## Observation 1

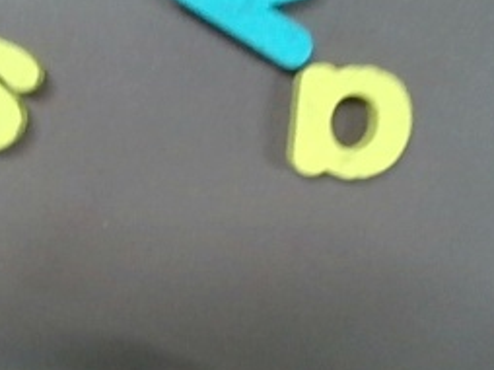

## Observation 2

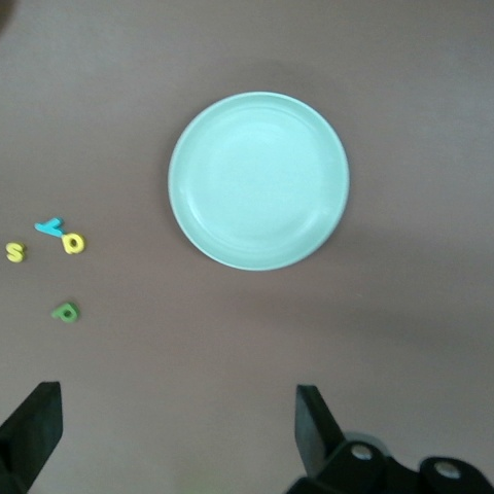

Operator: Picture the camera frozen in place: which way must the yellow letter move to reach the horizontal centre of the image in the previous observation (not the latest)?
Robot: left
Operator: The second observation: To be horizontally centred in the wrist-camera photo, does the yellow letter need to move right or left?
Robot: right
